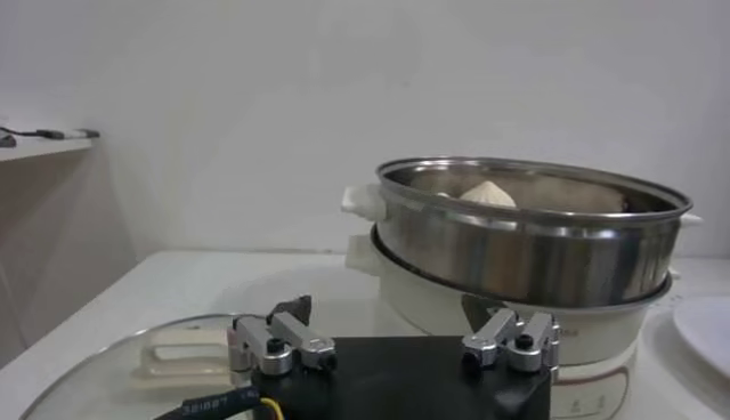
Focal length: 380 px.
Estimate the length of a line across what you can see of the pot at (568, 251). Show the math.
Real size ~ 27.2 cm
Edge pixels: (345, 209), (670, 251)
Size in the image = sqrt((670 - 345)**2 + (251 - 209)**2) = 328 px
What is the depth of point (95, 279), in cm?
75.0
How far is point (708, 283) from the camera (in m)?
0.668
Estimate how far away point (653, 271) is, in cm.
28.5
